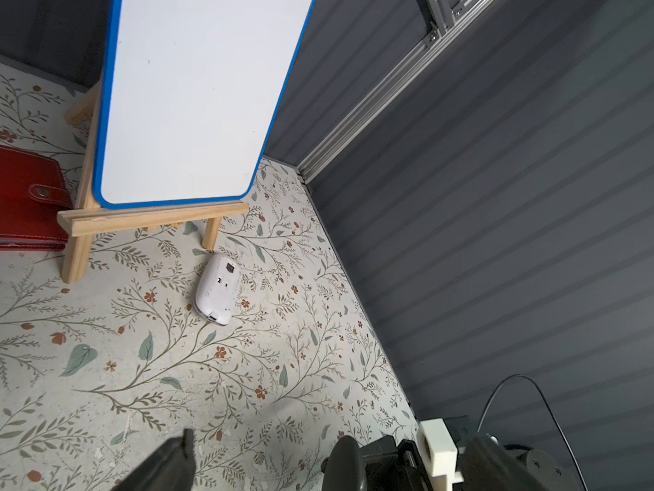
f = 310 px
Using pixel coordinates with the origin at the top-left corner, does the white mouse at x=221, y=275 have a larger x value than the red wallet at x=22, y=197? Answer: yes
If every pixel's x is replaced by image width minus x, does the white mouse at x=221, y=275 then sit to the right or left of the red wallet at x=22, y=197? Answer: left
